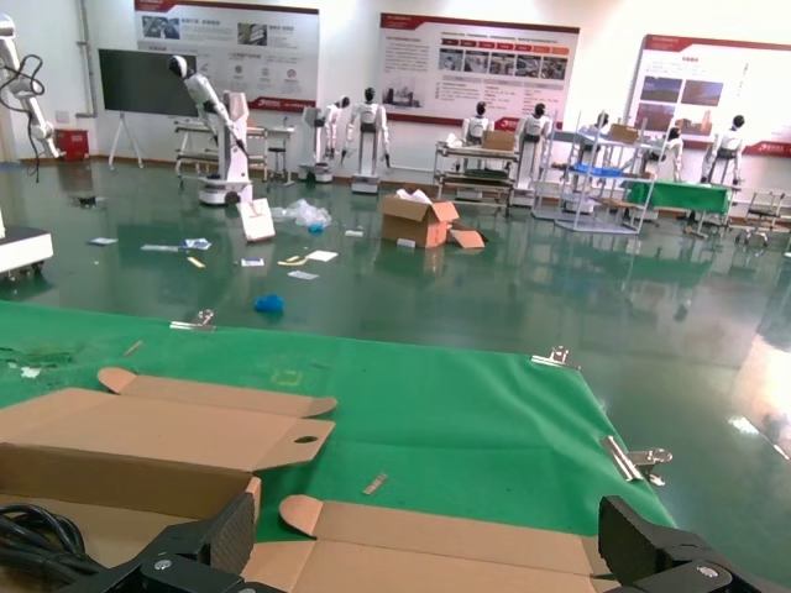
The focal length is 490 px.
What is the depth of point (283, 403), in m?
0.612
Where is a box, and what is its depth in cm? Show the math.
Location: (422, 222)
Edges: (384, 218), (448, 226)
Size in the image = sqrt((448 - 384)^2 + (226 - 218)^2) = 64 px
True size ≈ 60.9 cm
Distance from the camera = focal length * true size / size in the image = 490 * 60.9 / 64 = 466.3 cm
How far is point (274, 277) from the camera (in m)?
3.322
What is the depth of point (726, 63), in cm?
603.8
